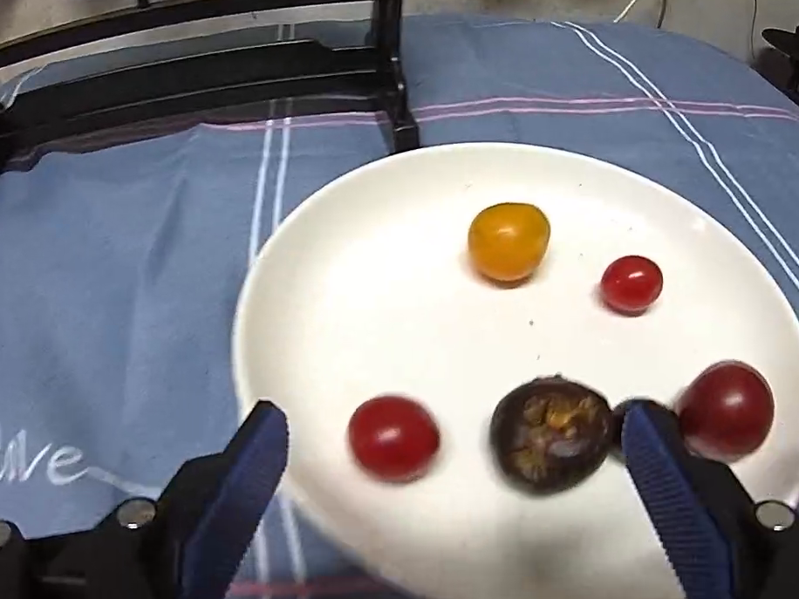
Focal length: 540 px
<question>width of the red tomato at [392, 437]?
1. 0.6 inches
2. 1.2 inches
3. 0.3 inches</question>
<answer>2</answer>
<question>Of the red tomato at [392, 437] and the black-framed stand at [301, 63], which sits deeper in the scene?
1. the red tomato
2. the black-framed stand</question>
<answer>2</answer>
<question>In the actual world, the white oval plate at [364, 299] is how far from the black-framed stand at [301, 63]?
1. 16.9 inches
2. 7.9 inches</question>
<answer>2</answer>
